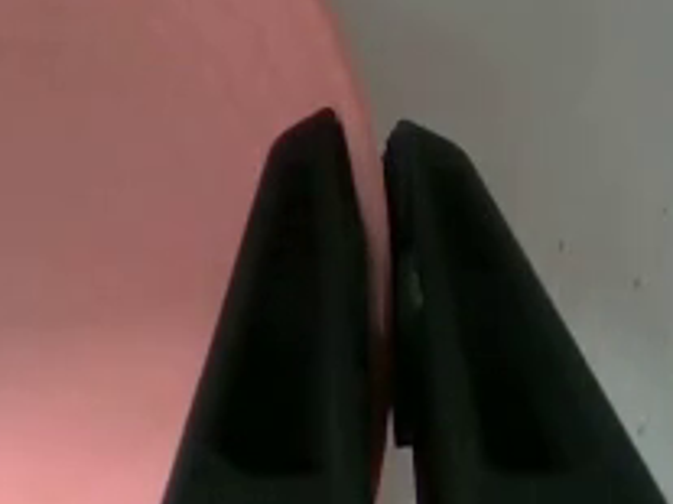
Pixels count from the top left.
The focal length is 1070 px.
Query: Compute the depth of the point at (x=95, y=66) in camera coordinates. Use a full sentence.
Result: From the lens, the point at (x=95, y=66) is about 0.152 meters away.
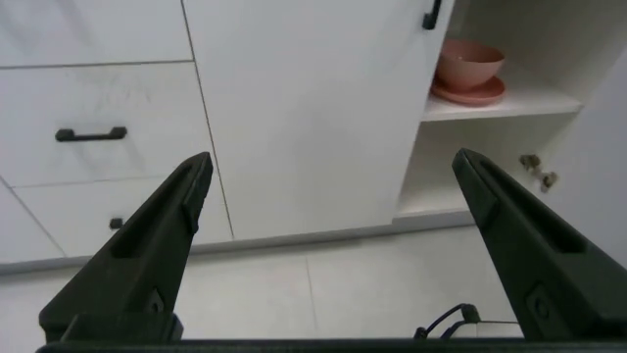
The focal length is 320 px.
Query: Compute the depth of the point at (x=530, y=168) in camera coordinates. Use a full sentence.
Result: From the lens, the point at (x=530, y=168) is about 0.801 meters away.
